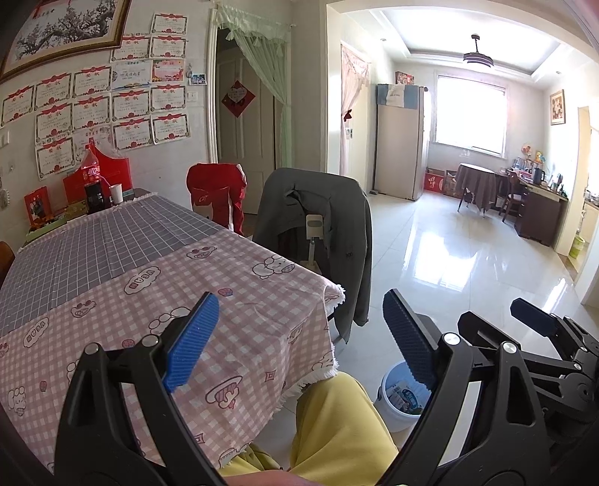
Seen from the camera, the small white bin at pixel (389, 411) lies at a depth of 517 millimetres.
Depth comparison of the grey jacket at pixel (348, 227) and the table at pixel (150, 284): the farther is the grey jacket.
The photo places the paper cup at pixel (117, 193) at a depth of 857 millimetres.
